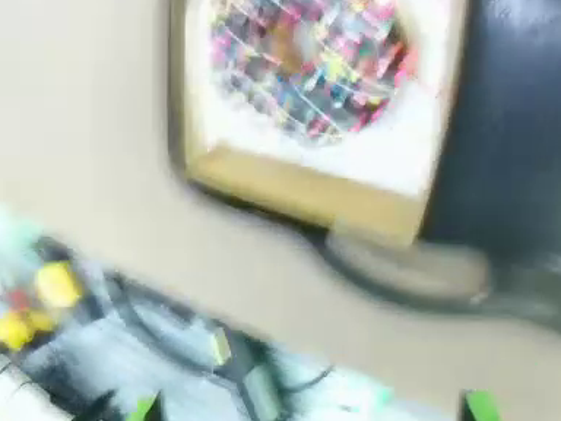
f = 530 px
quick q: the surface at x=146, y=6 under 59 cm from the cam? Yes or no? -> yes
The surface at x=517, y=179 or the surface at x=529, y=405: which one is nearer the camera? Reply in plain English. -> Of the surface at x=529, y=405 and the surface at x=517, y=179, the one nearer the lens is the surface at x=517, y=179.
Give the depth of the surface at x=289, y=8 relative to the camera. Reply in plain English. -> In camera coordinates, the surface at x=289, y=8 has a depth of 20.6 cm.
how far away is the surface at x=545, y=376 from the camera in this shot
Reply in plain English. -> Judging by eye, the surface at x=545, y=376 is 26.1 cm from the camera.
